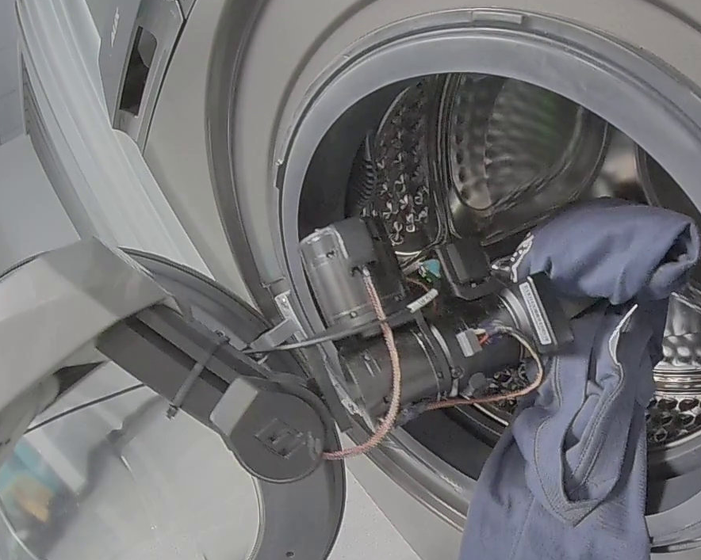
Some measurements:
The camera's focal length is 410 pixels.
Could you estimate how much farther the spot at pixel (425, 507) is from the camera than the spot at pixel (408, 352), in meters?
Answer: The spot at pixel (425, 507) sits deeper in the scene than the spot at pixel (408, 352), by 0.153 m.
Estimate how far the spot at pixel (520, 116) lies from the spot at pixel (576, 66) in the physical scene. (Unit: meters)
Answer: The direct distance between the spot at pixel (576, 66) and the spot at pixel (520, 116) works out to 0.375 m.
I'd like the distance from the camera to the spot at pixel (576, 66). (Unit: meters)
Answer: The camera's distance to the spot at pixel (576, 66) comes out to 0.116 m.
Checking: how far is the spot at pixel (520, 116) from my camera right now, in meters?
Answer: The distance between the lens and the spot at pixel (520, 116) is 0.451 m.
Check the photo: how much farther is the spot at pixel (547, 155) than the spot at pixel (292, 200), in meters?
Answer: The extra depth of the spot at pixel (547, 155) over the spot at pixel (292, 200) is 0.159 m.
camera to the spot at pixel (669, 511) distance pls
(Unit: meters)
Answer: From the lens, the spot at pixel (669, 511) is about 0.153 m away.
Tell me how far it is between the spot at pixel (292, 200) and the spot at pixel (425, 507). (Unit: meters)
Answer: A straight line from the spot at pixel (292, 200) to the spot at pixel (425, 507) would be 0.315 m long.
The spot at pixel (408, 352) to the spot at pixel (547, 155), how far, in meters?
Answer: The straight-line distance between the spot at pixel (408, 352) and the spot at pixel (547, 155) is 0.332 m.
